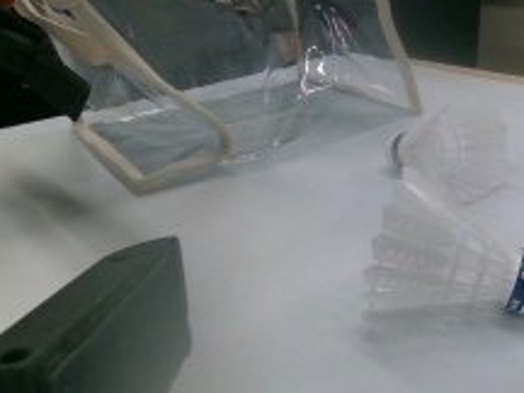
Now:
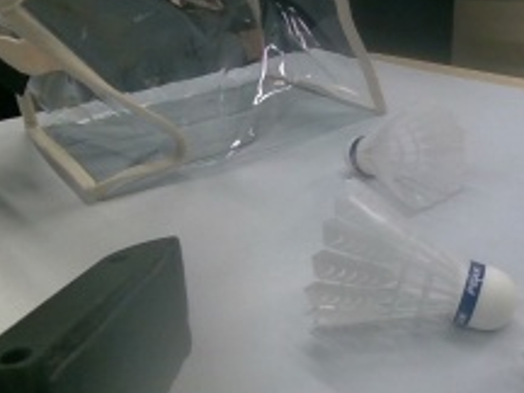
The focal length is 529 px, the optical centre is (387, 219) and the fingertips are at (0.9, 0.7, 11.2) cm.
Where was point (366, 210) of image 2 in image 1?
[422, 196]
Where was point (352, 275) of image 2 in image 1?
[410, 258]
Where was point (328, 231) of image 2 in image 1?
[387, 215]
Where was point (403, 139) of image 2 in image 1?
[445, 136]
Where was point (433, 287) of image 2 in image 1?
[486, 273]
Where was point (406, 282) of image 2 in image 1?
[460, 267]
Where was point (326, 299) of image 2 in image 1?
[383, 282]
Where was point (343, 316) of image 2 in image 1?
[397, 300]
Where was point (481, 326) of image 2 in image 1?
out of view
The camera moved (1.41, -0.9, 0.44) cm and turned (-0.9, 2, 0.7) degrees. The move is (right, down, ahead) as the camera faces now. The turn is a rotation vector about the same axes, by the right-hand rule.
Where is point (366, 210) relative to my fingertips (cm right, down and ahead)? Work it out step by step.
Match in image 1: (422, 196)
Lens distortion: small
Corrected for the turn = (422, 196) rotated by (0.9, -2, -0.7) degrees = (403, 187)
Shift in x = 403 - 366 = 37 px
Pixels from centre = 403 - 387 = 16 px
Depth = (focal length * move right - pixels from centre * move ahead) / shift = (529 * 1.41 - 16 * 0.44) / 37 = (745.89 - 7.04) / 37 = 738.85 / 37 = 20.0 cm
Right of the camera = (x - centre x) * depth / focal length = (366 - 387) * 20.0 / 529 = -0.8 cm
Down from the camera = (y - centre y) * depth / focal length = (210 - 219) * 20.0 / 529 = -0.3 cm
Offset = (right, down, depth) - fingertips = (-0.8, -0.3, 20.0) - (0.9, 0.7, 11.2) = (-1.7, -1.0, 8.8) cm
Between the fingers? no
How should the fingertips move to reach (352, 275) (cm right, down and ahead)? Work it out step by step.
Match in image 1: (410, 258)
Lens distortion: small
Corrected for the turn = (410, 258) rotated by (0.9, -2, -0.7) degrees = (392, 249)
Shift in x = 392 - 352 = 40 px
Pixels from centre = 392 - 387 = 5 px
Depth = (focal length * move right - pixels from centre * move ahead) / shift = (529 * 1.41 - 5 * 0.44) / 40 = (745.89 - 2.2) / 40 = 743.69 / 40 = 18.6 cm
Right of the camera = (x - centre x) * depth / focal length = (352 - 387) * 18.6 / 529 = -1.2 cm
Down from the camera = (y - centre y) * depth / focal length = (275 - 219) * 18.6 / 529 = 2.0 cm
Offset = (right, down, depth) - fingertips = (-1.2, 2.0, 18.6) - (0.9, 0.7, 11.2) = (-2.1, 1.3, 7.4) cm
Between the fingers? no
